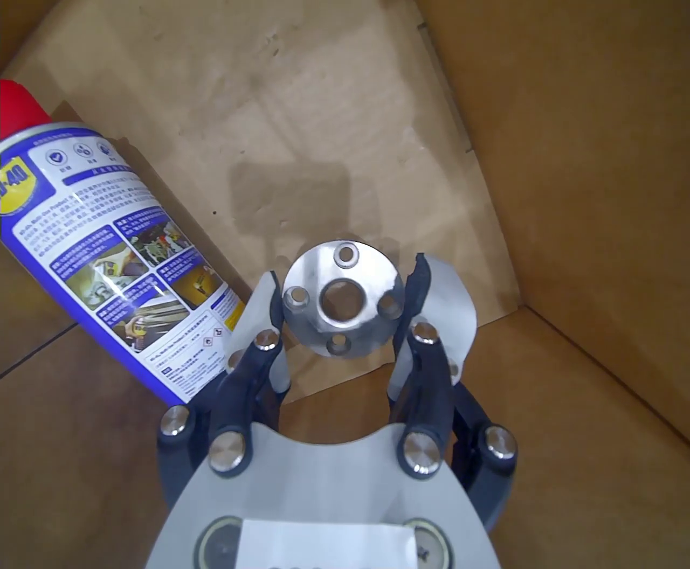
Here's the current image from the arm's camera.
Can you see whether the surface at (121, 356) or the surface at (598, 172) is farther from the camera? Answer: surface at (121, 356)
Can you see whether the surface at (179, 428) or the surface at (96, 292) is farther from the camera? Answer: surface at (96, 292)
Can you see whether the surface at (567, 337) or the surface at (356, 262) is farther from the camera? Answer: surface at (567, 337)
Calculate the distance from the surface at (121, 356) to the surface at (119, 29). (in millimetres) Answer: 153
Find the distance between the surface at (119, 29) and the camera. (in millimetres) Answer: 109
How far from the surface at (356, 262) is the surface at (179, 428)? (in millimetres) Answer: 79
